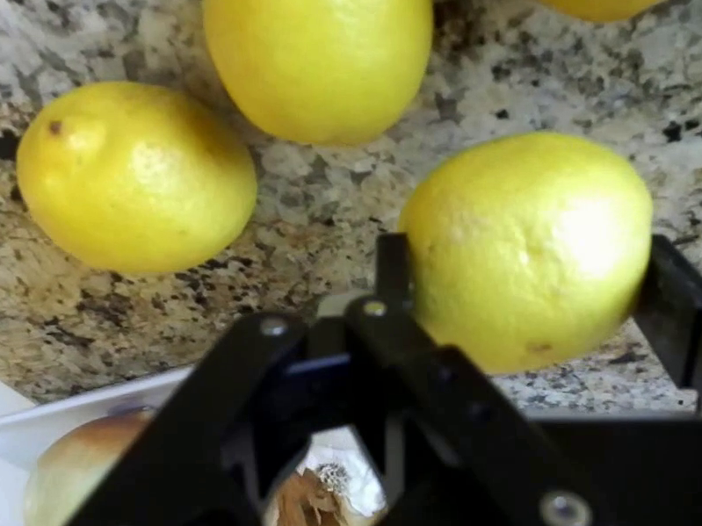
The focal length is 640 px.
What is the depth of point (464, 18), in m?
0.20
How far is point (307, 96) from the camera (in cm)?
15.2
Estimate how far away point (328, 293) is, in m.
0.29
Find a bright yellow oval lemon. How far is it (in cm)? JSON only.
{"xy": [525, 223], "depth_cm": 14.1}
